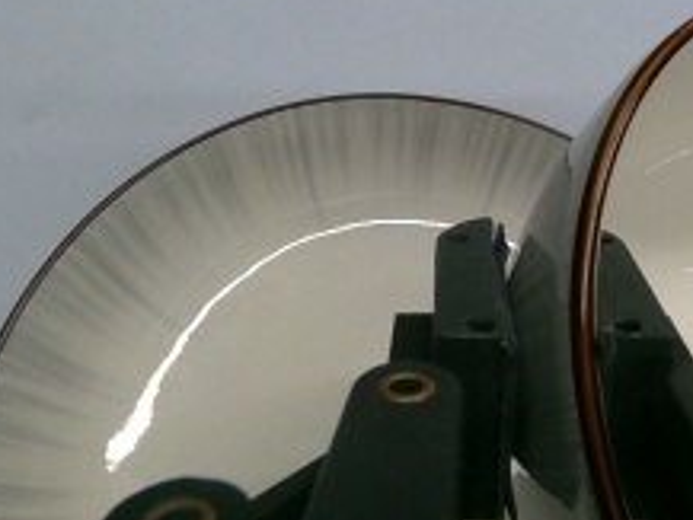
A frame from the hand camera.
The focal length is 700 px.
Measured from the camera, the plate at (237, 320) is 17.3 centimeters away.
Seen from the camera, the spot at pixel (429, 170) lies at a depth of 18.9 centimeters.
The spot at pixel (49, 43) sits 21.6 centimeters from the camera.
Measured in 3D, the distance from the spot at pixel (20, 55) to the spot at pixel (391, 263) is 12.3 centimeters.
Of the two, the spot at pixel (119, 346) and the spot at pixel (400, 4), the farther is the spot at pixel (400, 4).
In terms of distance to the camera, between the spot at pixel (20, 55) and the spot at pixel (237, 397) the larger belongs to the spot at pixel (20, 55).
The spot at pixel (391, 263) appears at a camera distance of 18.5 centimeters.
